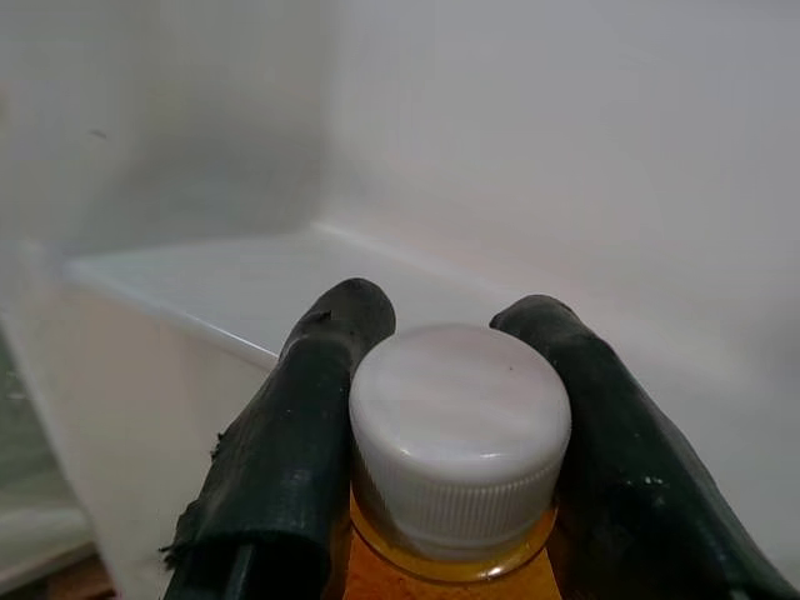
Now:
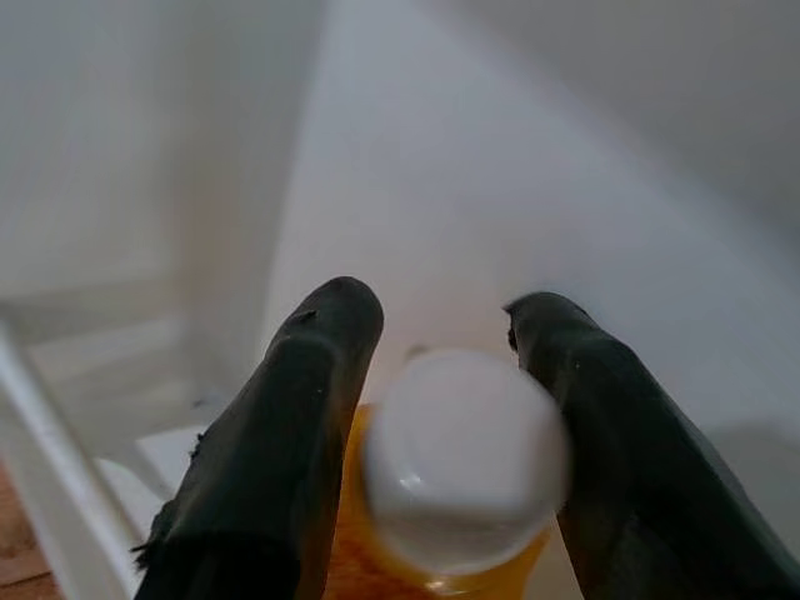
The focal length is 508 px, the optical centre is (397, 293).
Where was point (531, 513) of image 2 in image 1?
on the gripper
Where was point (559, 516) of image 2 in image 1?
on the gripper
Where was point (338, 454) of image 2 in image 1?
on the gripper
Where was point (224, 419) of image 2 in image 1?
on the gripper
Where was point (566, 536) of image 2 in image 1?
on the gripper
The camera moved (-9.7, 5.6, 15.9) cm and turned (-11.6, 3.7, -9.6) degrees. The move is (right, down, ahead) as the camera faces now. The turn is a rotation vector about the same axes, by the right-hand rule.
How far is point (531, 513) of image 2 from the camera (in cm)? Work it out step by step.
In image 1: it moves with the camera, so can't triangulate
Depth by eye ≈ 6.8 cm
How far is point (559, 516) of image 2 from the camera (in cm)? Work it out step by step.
In image 1: it moves with the camera, so can't triangulate
Depth by eye ≈ 7.5 cm
